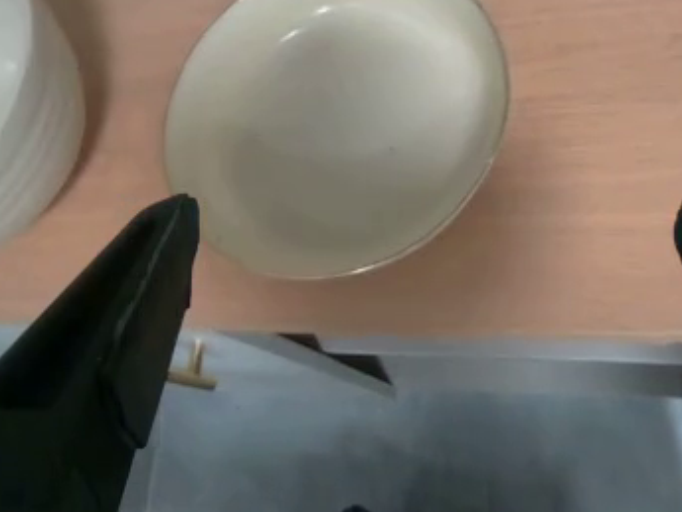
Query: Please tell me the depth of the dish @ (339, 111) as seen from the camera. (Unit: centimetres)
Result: 30.3 cm
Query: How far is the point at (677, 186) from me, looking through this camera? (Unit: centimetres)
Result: 24.0 cm
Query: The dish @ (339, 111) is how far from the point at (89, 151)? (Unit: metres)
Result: 0.134 m
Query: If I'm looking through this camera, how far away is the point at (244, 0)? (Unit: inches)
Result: 12.8 in
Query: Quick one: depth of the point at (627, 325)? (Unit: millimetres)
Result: 228 mm
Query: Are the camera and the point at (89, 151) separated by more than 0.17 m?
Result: yes
